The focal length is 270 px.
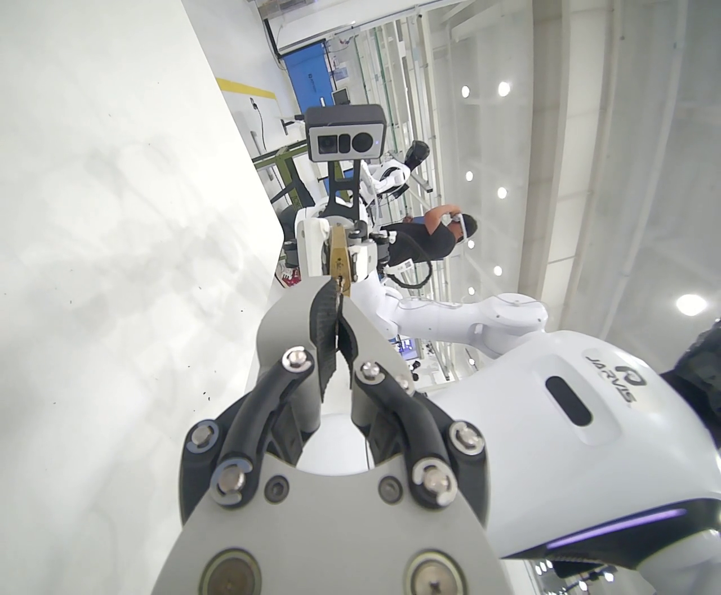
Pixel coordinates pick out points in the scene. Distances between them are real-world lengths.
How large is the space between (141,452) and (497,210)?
18.007ft

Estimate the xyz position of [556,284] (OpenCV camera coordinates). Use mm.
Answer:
(3217, -248, 3896)

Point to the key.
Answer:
(344,285)

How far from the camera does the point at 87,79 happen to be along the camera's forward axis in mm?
223

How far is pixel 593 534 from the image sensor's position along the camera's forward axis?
25.3cm

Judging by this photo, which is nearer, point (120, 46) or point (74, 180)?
point (74, 180)

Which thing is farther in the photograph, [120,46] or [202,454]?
[120,46]

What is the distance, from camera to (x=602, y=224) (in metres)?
2.87

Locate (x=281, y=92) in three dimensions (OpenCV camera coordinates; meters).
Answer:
(-0.999, -3.511, 4.393)

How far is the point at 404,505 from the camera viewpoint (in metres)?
0.06

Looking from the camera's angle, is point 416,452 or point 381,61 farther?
point 381,61

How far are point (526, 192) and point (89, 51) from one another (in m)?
4.90

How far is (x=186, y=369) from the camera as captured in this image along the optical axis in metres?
0.27

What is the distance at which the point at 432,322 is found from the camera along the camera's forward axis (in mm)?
539

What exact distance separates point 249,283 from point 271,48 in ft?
19.50

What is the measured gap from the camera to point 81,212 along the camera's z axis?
200 mm

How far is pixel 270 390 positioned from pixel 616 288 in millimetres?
4201

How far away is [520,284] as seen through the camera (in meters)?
4.64
